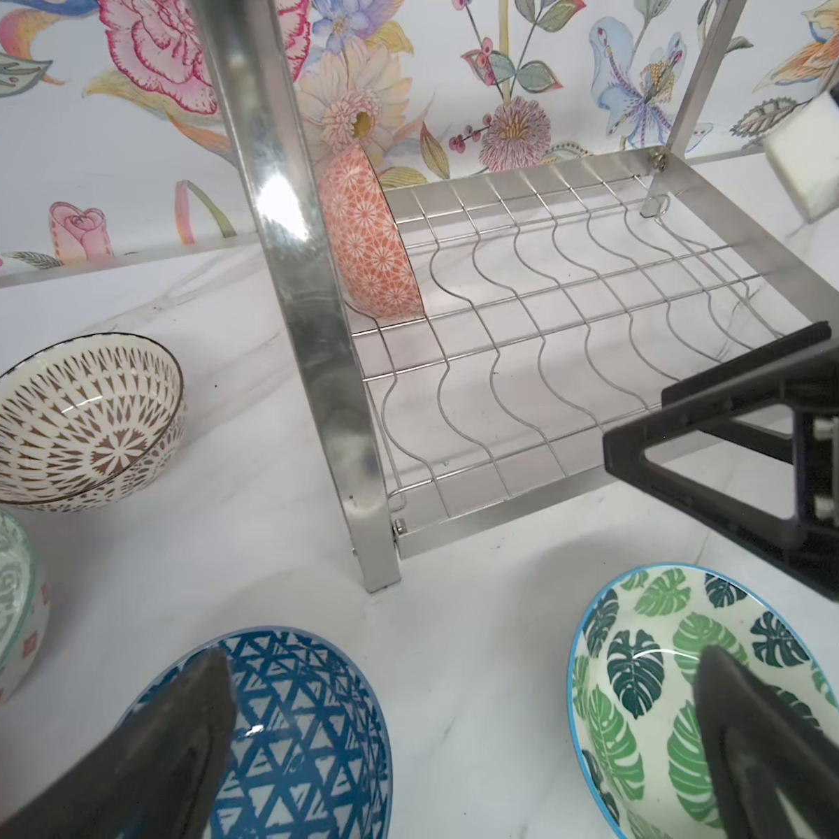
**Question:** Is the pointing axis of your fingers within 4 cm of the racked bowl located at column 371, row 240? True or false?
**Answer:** False.

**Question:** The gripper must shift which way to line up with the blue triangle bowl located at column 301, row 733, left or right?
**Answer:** Left, I think.

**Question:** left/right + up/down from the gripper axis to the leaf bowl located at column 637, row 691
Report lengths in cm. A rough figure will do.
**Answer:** Shift 9 cm right and 15 cm down.

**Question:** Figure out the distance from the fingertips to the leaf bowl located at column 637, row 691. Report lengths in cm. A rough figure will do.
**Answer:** 20 cm.

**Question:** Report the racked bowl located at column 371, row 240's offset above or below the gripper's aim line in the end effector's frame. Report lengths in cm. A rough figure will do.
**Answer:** Move 4 cm up.

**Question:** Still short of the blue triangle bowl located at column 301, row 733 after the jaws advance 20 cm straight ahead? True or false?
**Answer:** False.

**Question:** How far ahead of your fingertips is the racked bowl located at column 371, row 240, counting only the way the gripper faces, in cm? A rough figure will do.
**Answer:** 24 cm or so.

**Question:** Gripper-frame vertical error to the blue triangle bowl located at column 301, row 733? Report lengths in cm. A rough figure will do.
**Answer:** It's 15 cm down.

